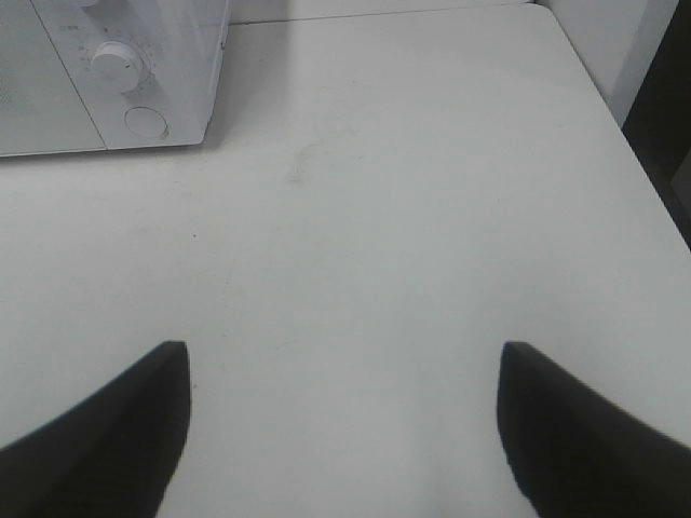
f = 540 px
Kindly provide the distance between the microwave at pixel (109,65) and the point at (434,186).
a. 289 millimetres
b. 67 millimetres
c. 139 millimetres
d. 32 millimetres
a
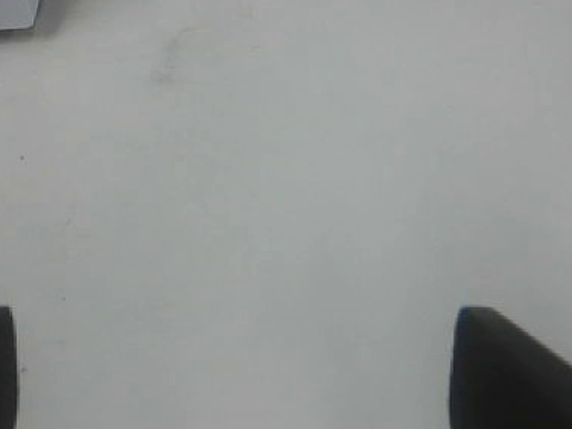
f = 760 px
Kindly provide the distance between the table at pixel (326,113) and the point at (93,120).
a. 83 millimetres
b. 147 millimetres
b
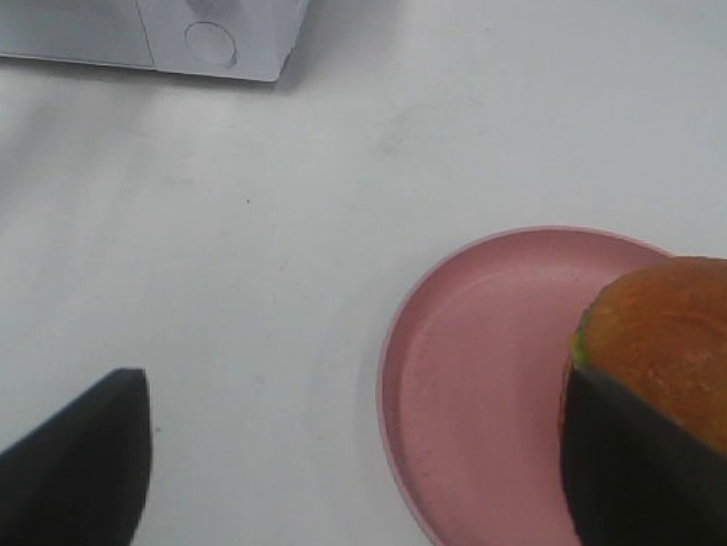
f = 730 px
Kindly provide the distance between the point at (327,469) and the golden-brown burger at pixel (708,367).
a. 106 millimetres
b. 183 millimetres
b
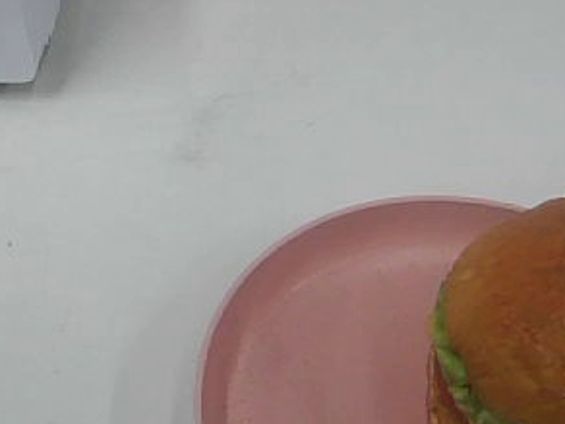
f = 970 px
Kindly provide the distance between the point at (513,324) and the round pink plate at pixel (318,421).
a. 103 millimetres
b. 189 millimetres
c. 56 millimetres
a
